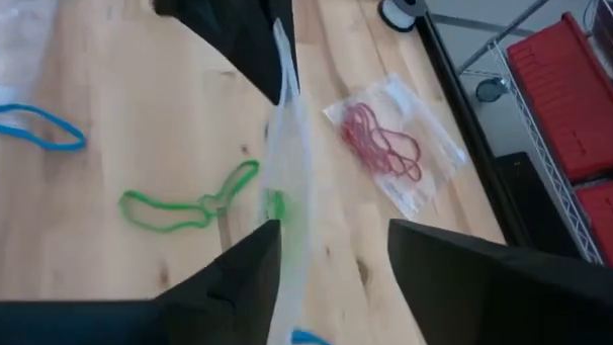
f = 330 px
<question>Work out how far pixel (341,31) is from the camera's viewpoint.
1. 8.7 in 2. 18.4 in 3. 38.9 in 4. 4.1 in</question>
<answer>2. 18.4 in</answer>
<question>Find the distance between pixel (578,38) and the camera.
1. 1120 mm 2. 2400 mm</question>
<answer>1. 1120 mm</answer>
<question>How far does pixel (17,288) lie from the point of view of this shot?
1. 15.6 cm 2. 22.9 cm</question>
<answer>2. 22.9 cm</answer>
